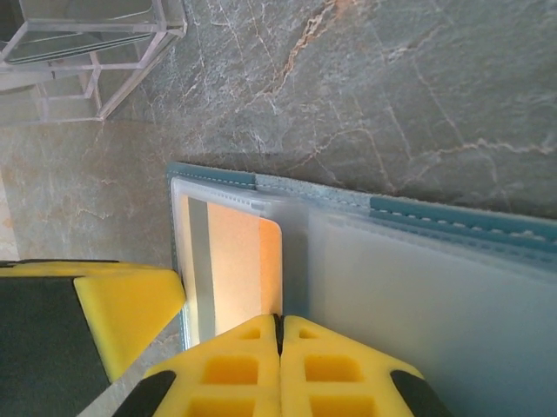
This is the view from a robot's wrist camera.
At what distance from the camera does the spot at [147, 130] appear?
Approximately 15.6 cm.
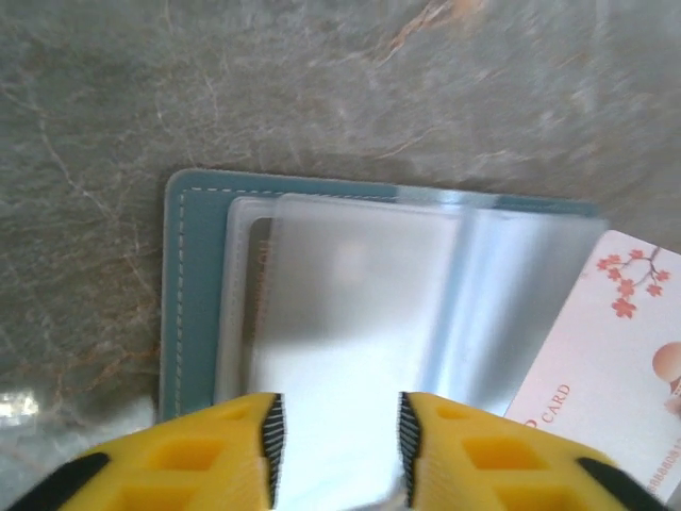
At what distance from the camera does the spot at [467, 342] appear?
Approximately 13.7 cm.
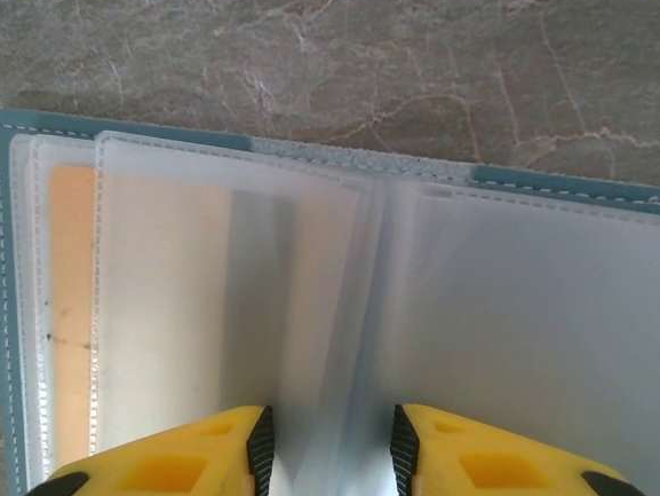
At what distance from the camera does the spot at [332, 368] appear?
Approximately 8.7 cm.
